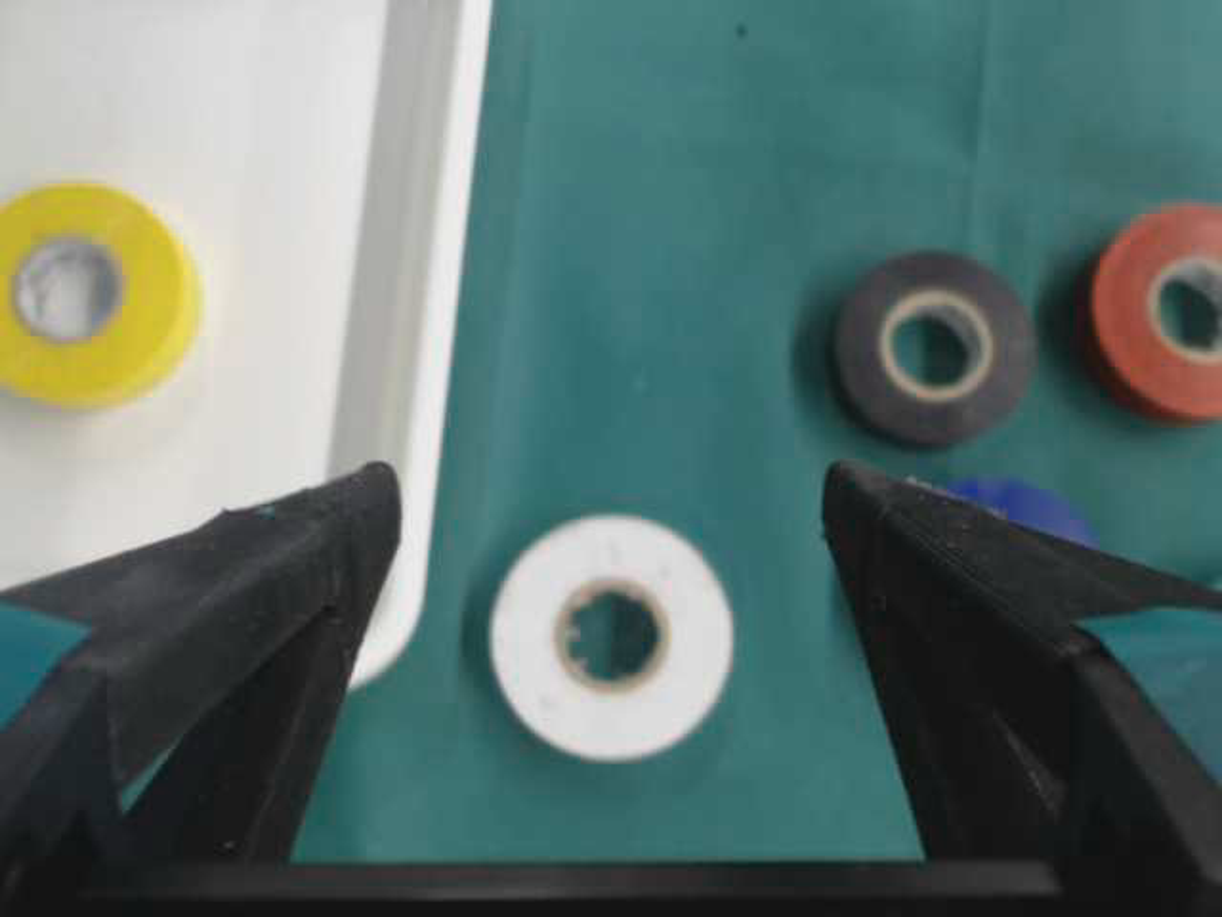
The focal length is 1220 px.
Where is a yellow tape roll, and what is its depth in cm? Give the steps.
Position in the image: (100, 287)
Edges: (100, 186), (100, 405)
Size in the image = 405 - 186 = 219 px
Real size ≈ 7.2 cm
Distance from the camera = focal length · real size / size in the image = 1220 · 7.2 / 219 = 40.1 cm
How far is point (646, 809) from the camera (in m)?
0.391
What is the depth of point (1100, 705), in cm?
8.8
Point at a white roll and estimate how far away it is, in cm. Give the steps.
Position in the image: (600, 721)
Edges: (611, 516), (611, 761)
Size in the image = 761 - 516 = 245 px
Real size ≈ 7.6 cm
Distance from the camera = focal length · real size / size in the image = 1220 · 7.6 / 245 = 37.8 cm
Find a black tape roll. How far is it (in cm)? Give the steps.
Position in the image: (944, 287)
Edges: (850, 402), (1012, 294)
Size in the image = √((1012 - 850)² + (402 - 294)²) = 195 px
Real size ≈ 6.6 cm
Distance from the camera = focal length · real size / size in the image = 1220 · 6.6 / 195 = 41.3 cm
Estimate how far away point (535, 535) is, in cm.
40.5
